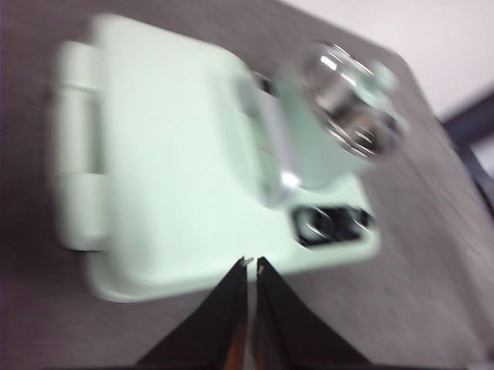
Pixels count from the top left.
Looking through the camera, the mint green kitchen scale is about 0.29 m away.
